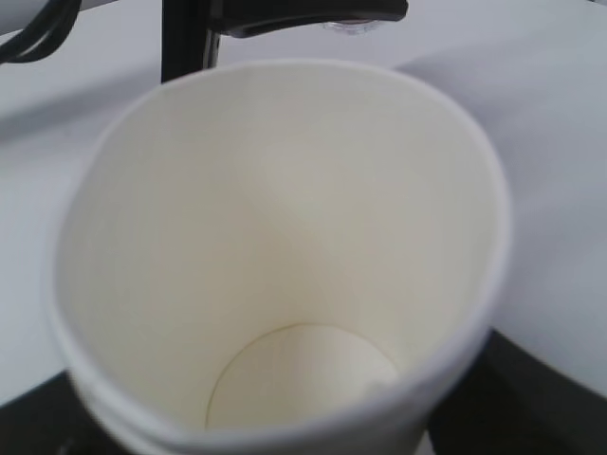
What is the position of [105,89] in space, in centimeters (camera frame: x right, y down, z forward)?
(-18.1, -10.9, 42.4)

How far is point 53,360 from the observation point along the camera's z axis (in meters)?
0.207

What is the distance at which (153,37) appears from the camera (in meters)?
0.512

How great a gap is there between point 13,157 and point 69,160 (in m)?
0.054

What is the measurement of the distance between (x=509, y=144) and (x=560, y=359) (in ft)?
0.449

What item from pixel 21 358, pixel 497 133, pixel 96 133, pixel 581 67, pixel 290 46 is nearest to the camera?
pixel 21 358

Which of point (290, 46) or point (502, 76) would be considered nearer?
point (502, 76)

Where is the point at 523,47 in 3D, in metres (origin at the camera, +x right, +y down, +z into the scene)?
(0.163, -0.122, 0.353)

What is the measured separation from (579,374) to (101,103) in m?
0.391

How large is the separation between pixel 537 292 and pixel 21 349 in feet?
0.749

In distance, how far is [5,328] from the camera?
22.5 cm

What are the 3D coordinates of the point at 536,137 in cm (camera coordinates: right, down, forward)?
(13.3, -4.2, 27.0)

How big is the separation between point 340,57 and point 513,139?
17.9 cm

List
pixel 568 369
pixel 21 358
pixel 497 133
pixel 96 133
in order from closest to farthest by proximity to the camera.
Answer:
pixel 568 369 < pixel 21 358 < pixel 497 133 < pixel 96 133

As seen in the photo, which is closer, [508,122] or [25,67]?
[508,122]

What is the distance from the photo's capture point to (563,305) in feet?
0.614

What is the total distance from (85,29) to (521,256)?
0.569 metres

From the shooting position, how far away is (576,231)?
0.702ft

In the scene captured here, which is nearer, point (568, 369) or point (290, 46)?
point (568, 369)

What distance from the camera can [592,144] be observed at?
257mm

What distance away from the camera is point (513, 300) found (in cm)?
19.2

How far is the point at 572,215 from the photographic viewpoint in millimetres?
222

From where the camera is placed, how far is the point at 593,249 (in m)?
0.205
